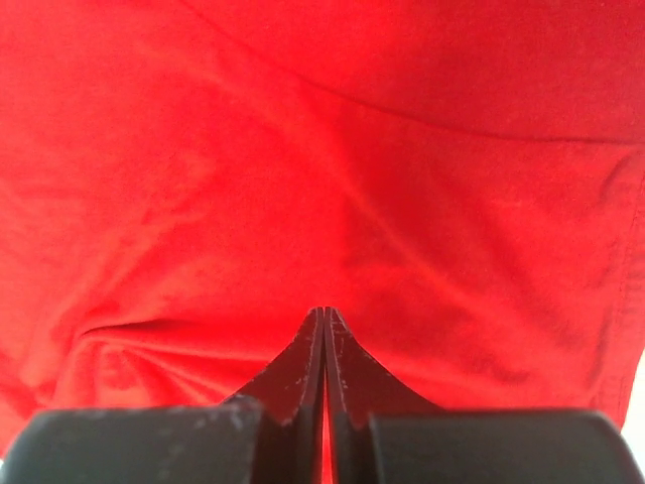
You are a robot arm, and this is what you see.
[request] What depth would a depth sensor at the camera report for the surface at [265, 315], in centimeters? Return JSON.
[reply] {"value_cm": 20.3}
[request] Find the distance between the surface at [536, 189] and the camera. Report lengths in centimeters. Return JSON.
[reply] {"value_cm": 15.1}
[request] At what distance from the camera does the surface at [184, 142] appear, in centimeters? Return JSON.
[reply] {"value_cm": 16.9}
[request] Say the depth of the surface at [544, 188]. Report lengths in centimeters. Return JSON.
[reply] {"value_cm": 15.0}
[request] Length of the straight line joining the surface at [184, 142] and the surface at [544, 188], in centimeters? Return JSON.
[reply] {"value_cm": 15.1}
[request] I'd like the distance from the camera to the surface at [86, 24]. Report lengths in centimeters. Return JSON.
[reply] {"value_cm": 15.2}
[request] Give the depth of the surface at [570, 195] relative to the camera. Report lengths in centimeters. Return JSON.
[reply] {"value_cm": 15.0}
